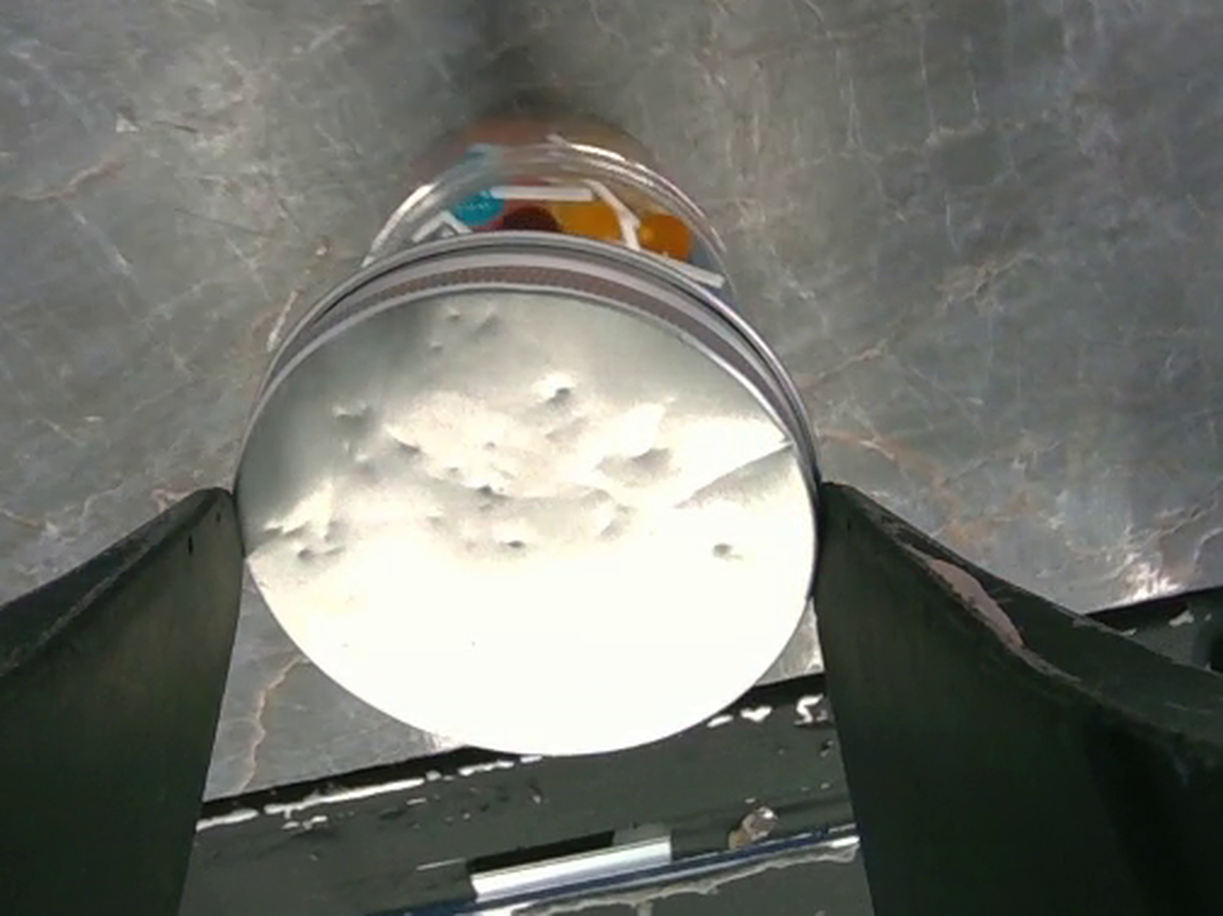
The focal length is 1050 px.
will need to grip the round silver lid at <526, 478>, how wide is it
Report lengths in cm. Measured across, the round silver lid at <526, 478> comes to 7.9 cm.
